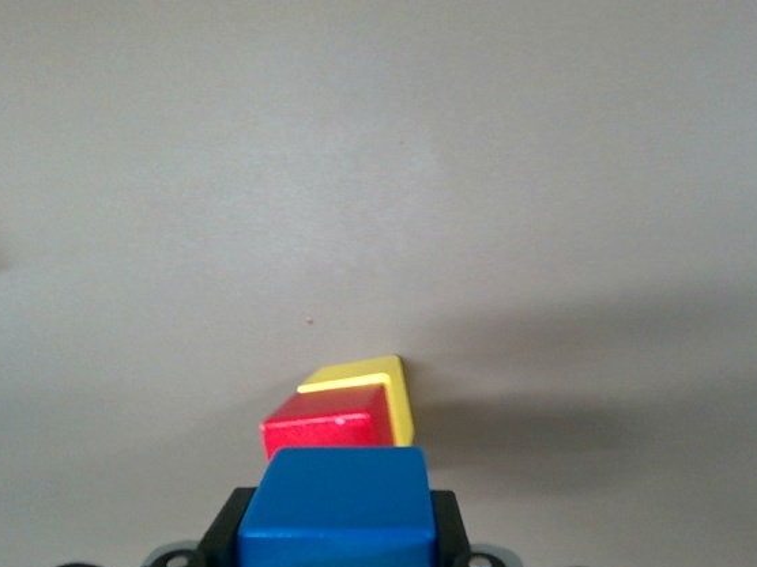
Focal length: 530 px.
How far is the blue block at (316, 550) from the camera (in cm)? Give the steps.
Physical size ≈ 4.7 cm
Edge pixels: (238, 550), (433, 550)
Apparent size = 433 - 238 = 195 px
Distance from the camera = focal length × physical size / apparent size = 530 × 4.7 / 195 = 12.8 cm
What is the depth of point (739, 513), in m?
0.297
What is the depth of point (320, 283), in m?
0.309
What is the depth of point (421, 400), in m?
0.312
